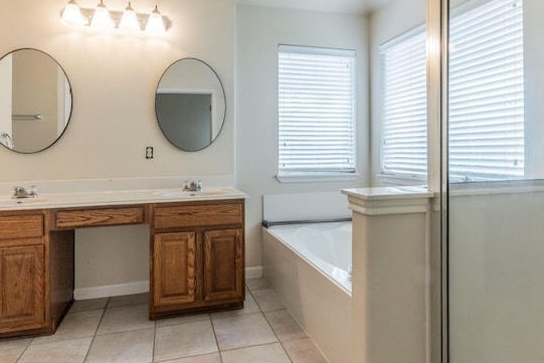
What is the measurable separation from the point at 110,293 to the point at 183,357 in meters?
1.18

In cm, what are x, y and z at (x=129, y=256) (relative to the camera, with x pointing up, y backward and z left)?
(-58, -293, 110)

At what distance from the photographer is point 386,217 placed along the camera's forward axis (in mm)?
1468

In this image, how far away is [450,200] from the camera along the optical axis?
151cm

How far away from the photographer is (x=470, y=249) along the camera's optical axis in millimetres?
1513

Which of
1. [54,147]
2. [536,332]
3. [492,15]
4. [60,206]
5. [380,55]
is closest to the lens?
[536,332]

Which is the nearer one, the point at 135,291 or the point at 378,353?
the point at 378,353

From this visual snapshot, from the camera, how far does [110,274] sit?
2.91 metres

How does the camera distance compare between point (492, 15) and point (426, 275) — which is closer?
point (426, 275)

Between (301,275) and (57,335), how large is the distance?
1.49 meters

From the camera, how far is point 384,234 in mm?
1472

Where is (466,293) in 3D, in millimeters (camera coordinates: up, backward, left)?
(-468, -1518, -816)

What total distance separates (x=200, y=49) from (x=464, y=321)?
258 centimetres

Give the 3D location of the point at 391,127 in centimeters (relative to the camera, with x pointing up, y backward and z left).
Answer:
(48, -320, -107)

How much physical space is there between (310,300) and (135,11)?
244 centimetres

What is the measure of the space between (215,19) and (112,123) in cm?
116

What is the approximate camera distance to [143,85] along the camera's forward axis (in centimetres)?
286

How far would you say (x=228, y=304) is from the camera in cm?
257

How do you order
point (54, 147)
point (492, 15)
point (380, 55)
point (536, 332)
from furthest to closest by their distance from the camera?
1. point (380, 55)
2. point (54, 147)
3. point (492, 15)
4. point (536, 332)

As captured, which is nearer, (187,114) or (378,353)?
(378,353)

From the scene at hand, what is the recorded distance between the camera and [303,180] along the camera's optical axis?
3.33 m

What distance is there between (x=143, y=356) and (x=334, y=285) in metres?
1.09

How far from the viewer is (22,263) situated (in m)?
2.22
